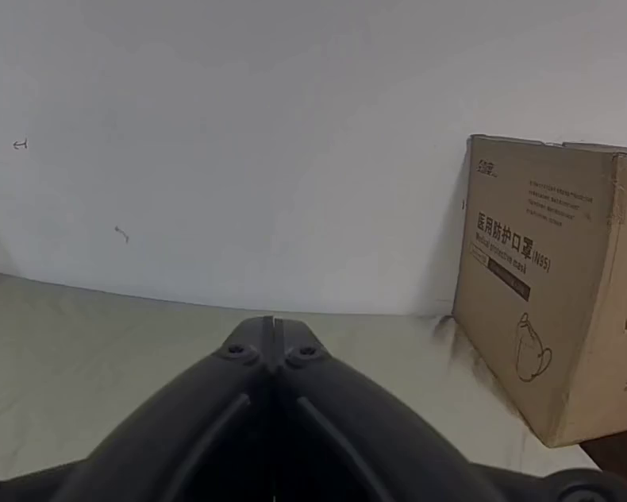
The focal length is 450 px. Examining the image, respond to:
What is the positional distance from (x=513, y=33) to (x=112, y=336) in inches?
49.83

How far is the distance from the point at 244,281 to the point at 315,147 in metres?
0.404

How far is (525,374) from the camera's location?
813mm

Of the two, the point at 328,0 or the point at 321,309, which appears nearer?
the point at 328,0

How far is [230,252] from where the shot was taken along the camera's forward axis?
3.909ft

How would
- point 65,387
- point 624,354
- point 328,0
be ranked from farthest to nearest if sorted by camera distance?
point 328,0, point 65,387, point 624,354

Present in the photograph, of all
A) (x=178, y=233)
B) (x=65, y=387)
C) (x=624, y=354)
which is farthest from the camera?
(x=178, y=233)

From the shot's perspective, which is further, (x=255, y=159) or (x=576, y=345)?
(x=255, y=159)

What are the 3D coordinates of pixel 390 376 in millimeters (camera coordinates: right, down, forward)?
(161, 265, 932)

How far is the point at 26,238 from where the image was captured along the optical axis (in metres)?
1.163

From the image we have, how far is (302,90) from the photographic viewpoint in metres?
1.081

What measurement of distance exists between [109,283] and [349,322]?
0.670 meters

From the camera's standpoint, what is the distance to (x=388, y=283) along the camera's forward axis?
1.237 metres

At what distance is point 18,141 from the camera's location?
108.2 centimetres

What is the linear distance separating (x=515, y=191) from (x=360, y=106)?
0.444 metres

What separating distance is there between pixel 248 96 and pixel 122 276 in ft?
2.006

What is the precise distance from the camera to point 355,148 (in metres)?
1.129

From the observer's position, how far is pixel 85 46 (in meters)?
1.017

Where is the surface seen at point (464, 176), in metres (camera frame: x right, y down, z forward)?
(0.408, -0.184, 1.165)

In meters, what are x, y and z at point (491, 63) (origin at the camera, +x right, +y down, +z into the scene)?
(0.488, -0.473, 1.075)

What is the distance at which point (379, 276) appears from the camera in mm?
1229

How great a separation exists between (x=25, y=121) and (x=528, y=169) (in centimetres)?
128.5

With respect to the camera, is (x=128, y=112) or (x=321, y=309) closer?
(x=128, y=112)
